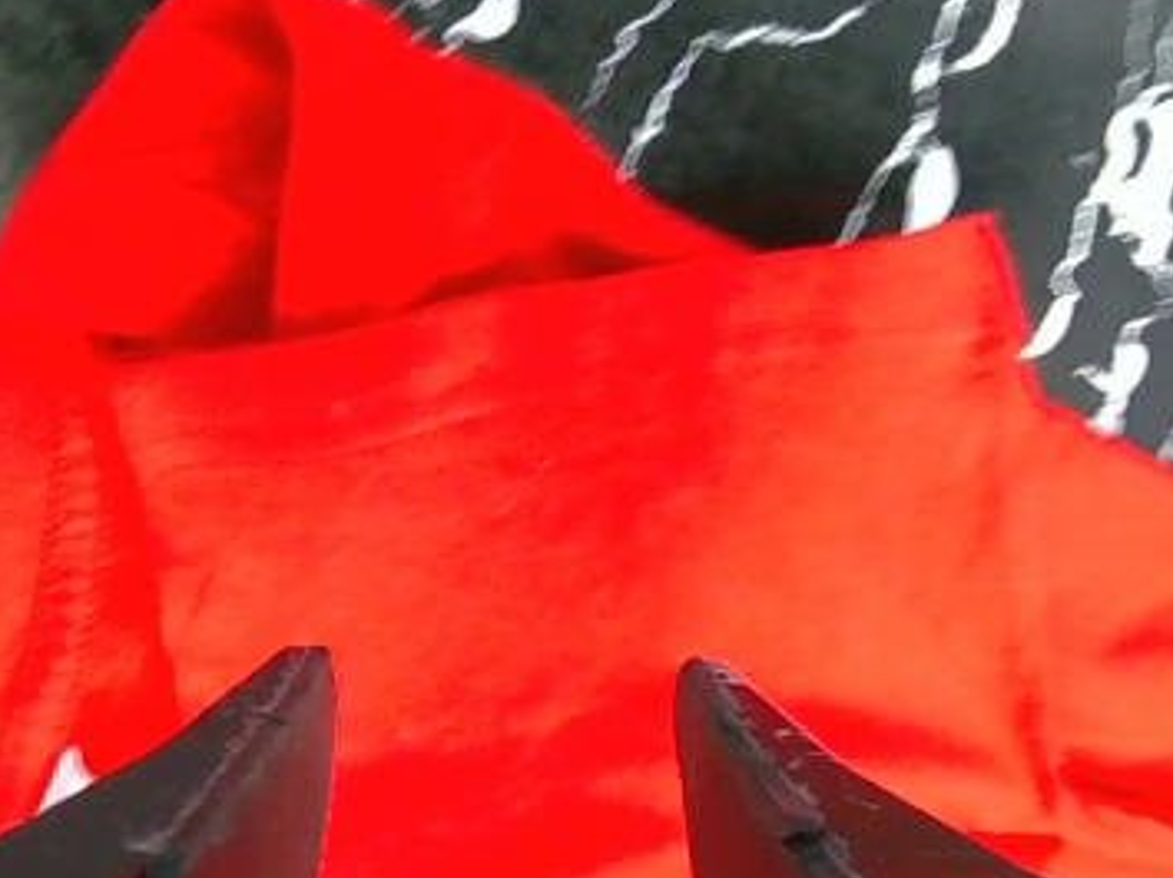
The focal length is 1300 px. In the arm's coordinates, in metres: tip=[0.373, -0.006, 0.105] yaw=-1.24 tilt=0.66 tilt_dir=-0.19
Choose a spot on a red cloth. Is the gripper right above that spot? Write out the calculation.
Red cloth: pixel (329, 349)
Spot straight below the gripper: (341, 507)
Gap right in the picture ≈ -0.003 m
Gap up in the picture ≈ 0.028 m
Picture right, in the arm's axes = (cos(yaw), sin(yaw)) = (cos(-1.24), sin(-1.24)) = (0.325, -0.946)
Picture up, in the arm's axes = (-sin(yaw), cos(yaw)) = (0.946, 0.325)
Move = gap right * picture right + gap up * picture up = -0.003 * (0.325, -0.946) + 0.028 * (0.946, 0.325) = (0.026, 0.012) m
New position = tip + move = (0.373, -0.006) + (0.026, 0.012) = (0.399, 0.006) m
Distance to move = sqrt(0.026^2 + 0.012^2) = 0.029 m
Lined up (within 0.02 m)? 0.029 >= 0.02, so no
